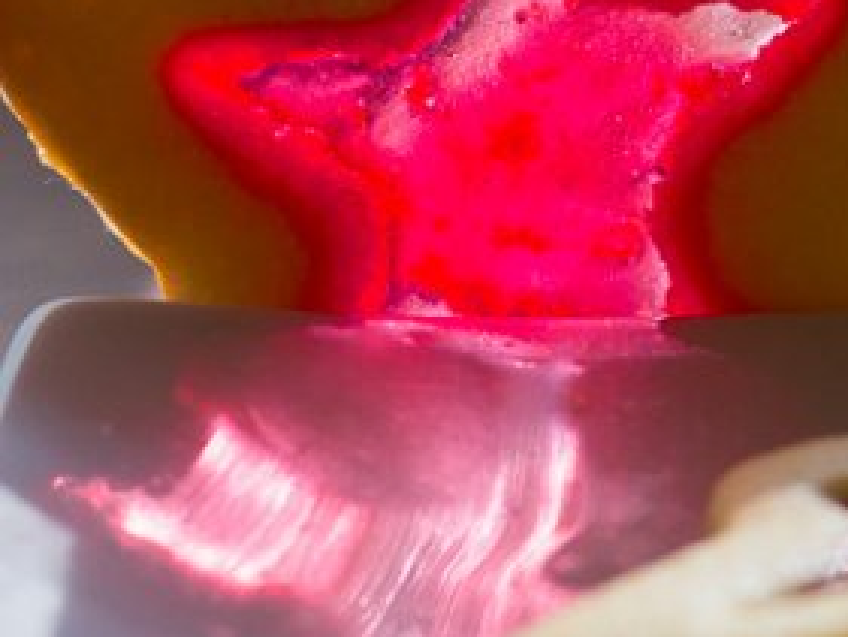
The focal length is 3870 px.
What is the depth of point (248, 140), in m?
0.232
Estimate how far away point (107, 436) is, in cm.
21.4
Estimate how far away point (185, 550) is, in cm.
20.4
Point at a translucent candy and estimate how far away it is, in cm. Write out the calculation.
Location: (508, 119)
Edges: (218, 149), (828, 46)
Apparent size = sqrt((828 - 218)**2 + (149 - 46)**2) = 619 px
Actual size ~ 3.7 cm
Distance = focal length * actual size / apparent size = 3870 * 3.7 / 619 = 23.1 cm
